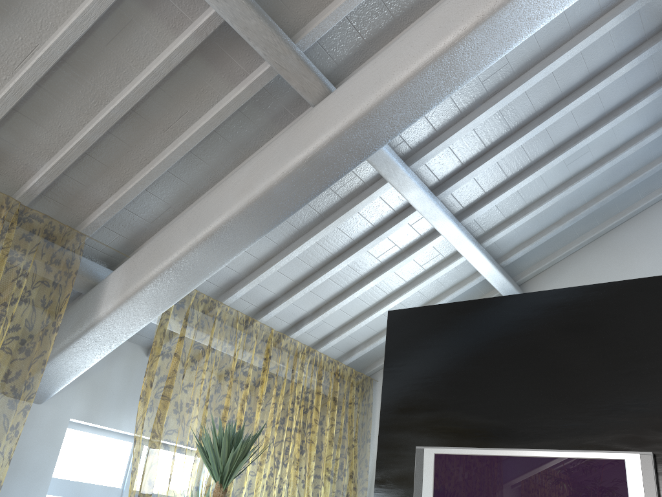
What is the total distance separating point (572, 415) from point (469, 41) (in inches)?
83.0

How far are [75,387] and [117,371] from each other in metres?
0.37

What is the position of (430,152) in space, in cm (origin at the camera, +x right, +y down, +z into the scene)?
(69, -67, 397)

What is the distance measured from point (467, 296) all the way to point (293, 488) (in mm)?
12880

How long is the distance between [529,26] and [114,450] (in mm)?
4266

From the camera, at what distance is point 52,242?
29.1ft

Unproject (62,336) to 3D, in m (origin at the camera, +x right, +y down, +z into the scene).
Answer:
(-1.74, 0.57, 3.72)

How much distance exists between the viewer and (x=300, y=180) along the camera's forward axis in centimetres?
316

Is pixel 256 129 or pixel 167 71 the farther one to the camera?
pixel 256 129

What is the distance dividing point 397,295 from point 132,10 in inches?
129

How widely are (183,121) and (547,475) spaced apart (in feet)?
9.38

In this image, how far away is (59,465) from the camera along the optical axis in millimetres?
4261

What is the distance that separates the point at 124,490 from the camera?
15.1 feet

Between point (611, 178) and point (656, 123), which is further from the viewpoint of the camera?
point (611, 178)

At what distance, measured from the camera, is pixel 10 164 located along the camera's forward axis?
10.8 ft

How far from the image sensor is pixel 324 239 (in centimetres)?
445

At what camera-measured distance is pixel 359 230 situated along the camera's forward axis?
14.7ft

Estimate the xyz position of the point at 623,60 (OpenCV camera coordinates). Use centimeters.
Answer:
(197, -127, 386)

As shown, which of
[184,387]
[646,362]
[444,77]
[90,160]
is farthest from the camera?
[184,387]

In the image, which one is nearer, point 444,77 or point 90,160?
point 444,77

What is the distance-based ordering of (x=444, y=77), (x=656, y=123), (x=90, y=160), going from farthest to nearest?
(x=656, y=123), (x=90, y=160), (x=444, y=77)

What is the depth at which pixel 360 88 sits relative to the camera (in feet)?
9.86

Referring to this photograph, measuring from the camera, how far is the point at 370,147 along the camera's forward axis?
3123 mm
